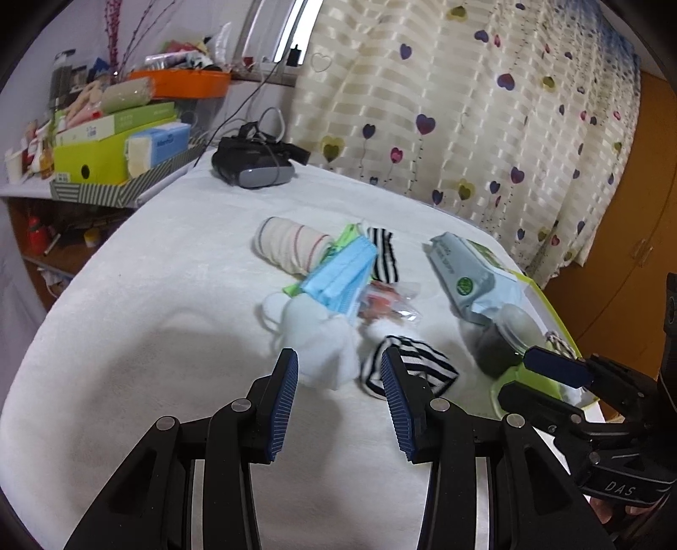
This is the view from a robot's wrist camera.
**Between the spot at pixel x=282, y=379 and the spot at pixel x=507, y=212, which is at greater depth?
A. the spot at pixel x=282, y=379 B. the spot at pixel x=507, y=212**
B

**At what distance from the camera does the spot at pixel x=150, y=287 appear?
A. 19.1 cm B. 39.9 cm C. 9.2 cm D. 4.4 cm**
A

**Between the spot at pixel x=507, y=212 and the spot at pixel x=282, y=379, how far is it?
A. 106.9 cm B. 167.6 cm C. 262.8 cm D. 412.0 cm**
A

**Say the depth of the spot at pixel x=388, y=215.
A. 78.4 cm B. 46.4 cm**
B

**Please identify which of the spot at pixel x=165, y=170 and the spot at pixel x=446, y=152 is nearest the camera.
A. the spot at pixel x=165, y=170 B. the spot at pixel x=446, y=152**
A

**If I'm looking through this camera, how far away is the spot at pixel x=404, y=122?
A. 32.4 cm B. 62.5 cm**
B

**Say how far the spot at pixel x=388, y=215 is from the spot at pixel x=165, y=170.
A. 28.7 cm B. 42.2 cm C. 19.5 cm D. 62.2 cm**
B

